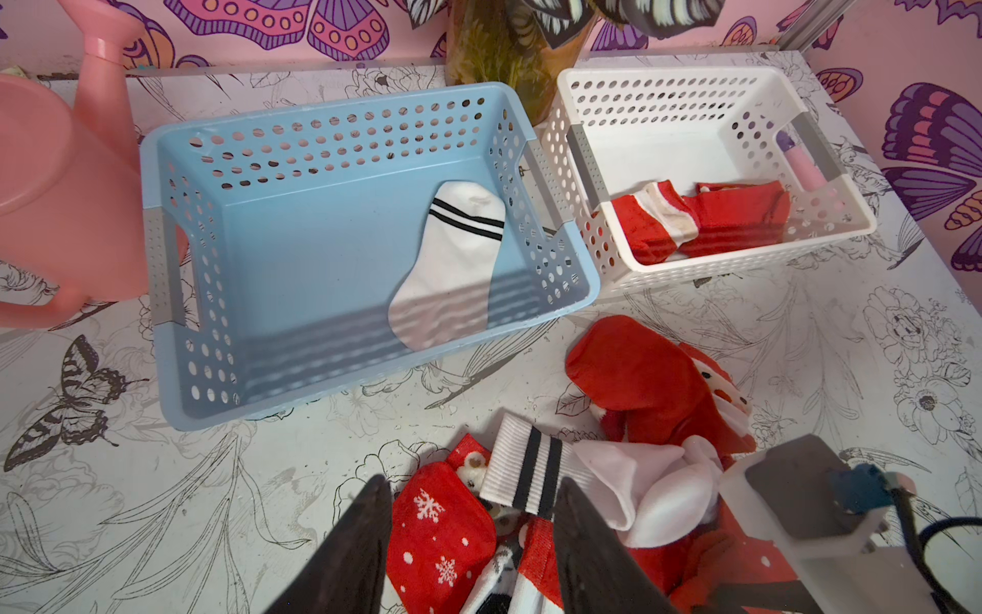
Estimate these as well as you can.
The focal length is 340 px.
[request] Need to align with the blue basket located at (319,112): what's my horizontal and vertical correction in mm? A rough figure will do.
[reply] left 126 millimetres, then up 89 millimetres
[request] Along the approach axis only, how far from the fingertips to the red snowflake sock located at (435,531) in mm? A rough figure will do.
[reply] 88 millimetres
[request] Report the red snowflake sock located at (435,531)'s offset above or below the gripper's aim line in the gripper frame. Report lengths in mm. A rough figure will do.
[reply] down 162 millimetres
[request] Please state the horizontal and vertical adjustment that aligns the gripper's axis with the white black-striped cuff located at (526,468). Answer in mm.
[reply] right 40 millimetres, then down 137 millimetres
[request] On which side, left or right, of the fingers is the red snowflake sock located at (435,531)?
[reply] left
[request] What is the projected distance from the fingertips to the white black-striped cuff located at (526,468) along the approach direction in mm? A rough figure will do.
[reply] 118 millimetres
